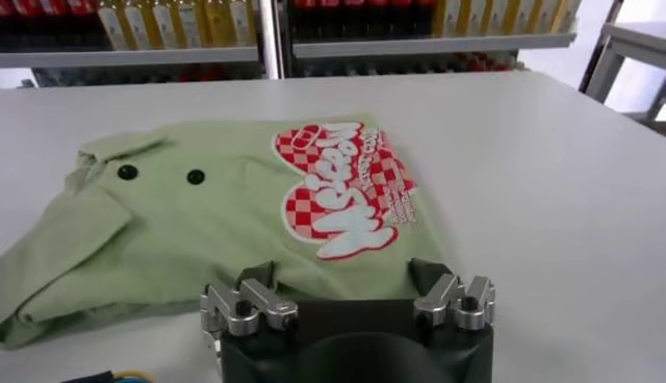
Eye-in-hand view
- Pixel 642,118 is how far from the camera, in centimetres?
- Roughly 205.6 cm
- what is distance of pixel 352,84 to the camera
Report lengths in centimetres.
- Roughly 54.0 cm
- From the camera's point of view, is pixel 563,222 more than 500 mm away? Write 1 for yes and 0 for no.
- 0
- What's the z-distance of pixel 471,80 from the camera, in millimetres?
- Roughly 556 mm
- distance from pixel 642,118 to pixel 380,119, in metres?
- Roughly 2.429 m
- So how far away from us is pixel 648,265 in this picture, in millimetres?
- Roughly 248 mm
